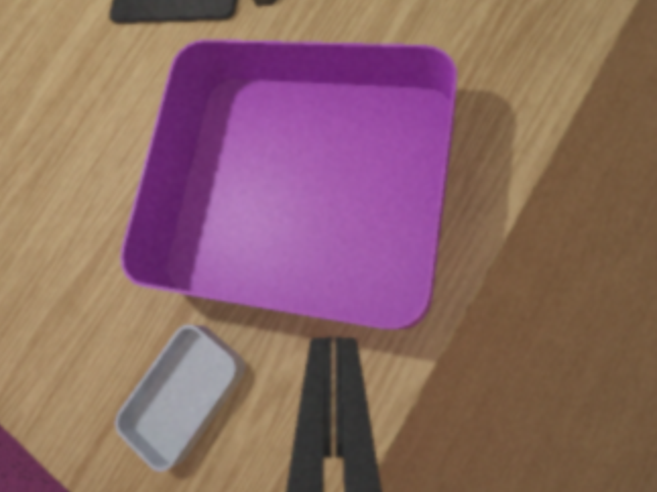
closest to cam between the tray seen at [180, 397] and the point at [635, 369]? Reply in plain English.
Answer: The tray seen at [180, 397].
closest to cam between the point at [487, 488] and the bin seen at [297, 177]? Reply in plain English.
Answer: The bin seen at [297, 177].
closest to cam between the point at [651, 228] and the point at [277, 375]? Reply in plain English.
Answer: The point at [277, 375].
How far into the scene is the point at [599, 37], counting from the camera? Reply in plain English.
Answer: It's roughly 39.0 centimeters from the lens.
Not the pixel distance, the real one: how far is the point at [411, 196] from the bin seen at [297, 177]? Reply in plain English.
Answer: The distance is about 10.5 centimeters.
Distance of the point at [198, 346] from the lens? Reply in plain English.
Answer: The point at [198, 346] sits about 42.2 centimeters away.
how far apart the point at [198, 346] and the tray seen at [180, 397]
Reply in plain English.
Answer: Around 4.4 centimeters.
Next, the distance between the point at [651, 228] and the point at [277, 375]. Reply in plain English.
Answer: Just about 98.4 centimeters.
